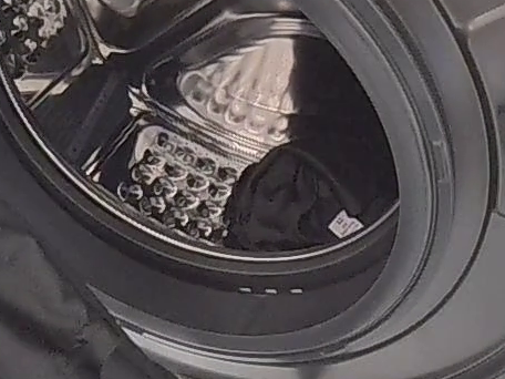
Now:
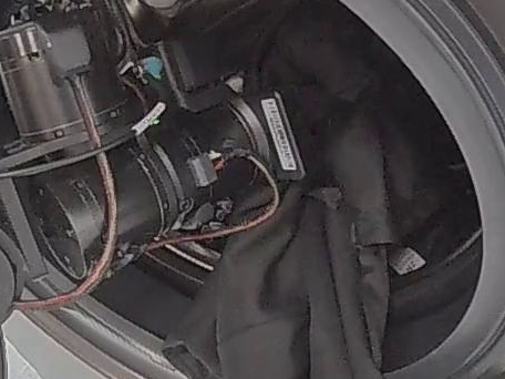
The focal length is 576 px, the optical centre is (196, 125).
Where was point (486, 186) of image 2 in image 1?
[397, 136]
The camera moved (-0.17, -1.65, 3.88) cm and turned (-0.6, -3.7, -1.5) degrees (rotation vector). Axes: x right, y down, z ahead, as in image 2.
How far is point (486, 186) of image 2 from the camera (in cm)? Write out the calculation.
In image 1: (397, 136)
Lens distortion: too large to triangulate
Depth by eye ≈ 17.3 cm
